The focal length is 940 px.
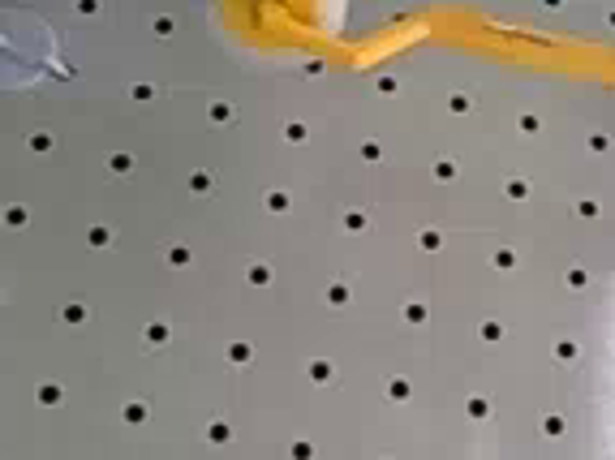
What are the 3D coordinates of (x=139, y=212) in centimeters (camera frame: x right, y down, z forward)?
(-5.9, -0.5, 34.6)

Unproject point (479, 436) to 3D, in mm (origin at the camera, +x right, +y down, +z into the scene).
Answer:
(62, 74, 326)

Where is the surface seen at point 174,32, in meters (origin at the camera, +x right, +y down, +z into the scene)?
(-0.050, -0.074, 0.372)

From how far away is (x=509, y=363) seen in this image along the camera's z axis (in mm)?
336

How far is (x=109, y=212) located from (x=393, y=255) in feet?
0.34

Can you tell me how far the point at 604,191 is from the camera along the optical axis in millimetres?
363

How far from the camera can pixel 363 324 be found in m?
0.34

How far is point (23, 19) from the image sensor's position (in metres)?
0.37

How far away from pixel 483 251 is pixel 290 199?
2.95 inches

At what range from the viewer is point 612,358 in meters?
0.34

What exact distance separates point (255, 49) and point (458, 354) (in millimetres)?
137

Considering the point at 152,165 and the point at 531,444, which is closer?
the point at 531,444

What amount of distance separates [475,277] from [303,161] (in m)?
0.08

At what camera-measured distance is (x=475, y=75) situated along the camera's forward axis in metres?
0.38

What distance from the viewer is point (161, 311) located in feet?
1.10

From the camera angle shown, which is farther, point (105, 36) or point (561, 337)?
point (105, 36)

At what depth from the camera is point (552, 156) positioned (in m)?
0.37

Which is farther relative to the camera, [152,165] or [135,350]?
[152,165]

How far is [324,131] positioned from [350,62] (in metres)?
0.11

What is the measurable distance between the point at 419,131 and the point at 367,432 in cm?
11.9

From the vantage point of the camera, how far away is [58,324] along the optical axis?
0.33 meters
